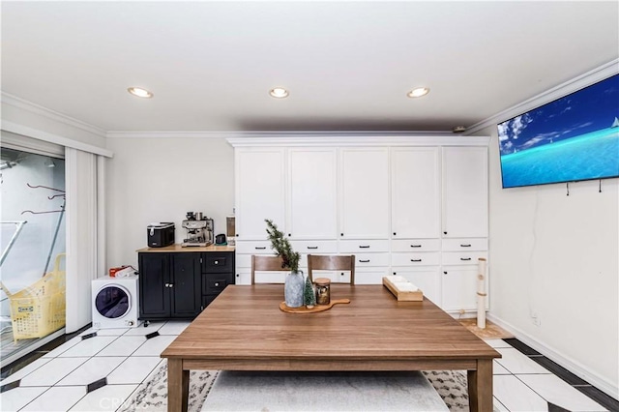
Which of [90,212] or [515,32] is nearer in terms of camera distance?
[515,32]

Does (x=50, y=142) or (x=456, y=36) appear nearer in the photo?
(x=456, y=36)

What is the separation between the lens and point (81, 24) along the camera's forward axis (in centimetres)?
139

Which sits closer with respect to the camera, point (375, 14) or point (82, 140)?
point (375, 14)

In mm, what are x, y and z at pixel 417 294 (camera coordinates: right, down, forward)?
(717, 589, 1719)

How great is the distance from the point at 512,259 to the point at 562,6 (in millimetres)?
2364

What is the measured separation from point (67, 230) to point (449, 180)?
4375 millimetres

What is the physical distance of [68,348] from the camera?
2.56 m

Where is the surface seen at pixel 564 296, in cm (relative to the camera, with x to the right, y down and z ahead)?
(220, 78, 223)

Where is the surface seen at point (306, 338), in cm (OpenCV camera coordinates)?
(-2, 65, 127)

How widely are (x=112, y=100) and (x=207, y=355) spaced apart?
2484mm

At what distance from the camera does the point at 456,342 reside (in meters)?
1.22

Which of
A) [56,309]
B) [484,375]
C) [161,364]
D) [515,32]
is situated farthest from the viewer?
[56,309]

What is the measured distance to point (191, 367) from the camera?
1.18m

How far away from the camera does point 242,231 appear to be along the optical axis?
119 inches

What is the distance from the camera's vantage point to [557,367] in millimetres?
2219

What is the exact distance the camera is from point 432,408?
1171 mm

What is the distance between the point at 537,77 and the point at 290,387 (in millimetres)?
2790

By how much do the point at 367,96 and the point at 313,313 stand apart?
6.15ft

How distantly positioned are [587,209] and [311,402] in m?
2.51

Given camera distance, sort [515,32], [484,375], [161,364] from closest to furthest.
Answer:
[484,375] → [515,32] → [161,364]

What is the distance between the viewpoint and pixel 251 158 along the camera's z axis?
9.89ft

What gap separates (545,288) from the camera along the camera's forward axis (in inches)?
94.6
